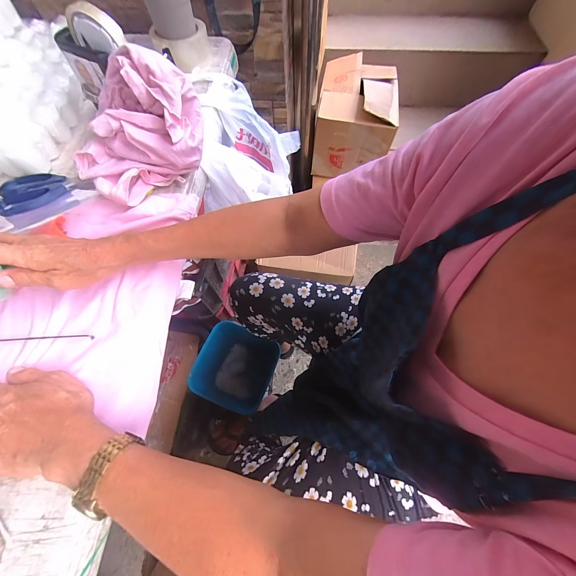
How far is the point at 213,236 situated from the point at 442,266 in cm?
23.2

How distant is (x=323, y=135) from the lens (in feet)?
2.681

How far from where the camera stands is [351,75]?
0.829 metres

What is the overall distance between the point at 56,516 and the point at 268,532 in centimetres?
20.4

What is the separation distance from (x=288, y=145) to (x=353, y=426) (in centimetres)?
55.1

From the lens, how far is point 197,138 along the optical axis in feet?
1.133

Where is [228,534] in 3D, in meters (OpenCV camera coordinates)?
(-0.039, 0.163, 0.166)

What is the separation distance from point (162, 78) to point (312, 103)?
0.643 metres

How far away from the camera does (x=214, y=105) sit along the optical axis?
464mm

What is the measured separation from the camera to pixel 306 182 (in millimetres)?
1141

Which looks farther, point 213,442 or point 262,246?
point 213,442

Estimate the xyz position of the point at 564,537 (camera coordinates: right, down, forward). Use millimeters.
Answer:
(119, 107, 108)

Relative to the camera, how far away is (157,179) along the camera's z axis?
1.221ft

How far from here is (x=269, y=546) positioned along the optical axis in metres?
0.161

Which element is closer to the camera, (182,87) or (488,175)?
(488,175)

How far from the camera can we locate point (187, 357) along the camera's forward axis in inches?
29.72

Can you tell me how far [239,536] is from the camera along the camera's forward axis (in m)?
0.165

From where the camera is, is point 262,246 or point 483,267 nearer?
point 483,267

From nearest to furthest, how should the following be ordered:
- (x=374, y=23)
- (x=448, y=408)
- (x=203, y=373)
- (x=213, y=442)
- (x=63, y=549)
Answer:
(x=448, y=408) < (x=63, y=549) < (x=203, y=373) < (x=213, y=442) < (x=374, y=23)

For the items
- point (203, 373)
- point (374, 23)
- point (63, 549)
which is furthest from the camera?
point (374, 23)

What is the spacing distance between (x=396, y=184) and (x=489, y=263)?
9.2 cm

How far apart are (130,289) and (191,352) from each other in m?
0.505

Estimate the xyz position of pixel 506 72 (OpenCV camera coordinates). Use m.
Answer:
(0.967, -0.954, 1.109)
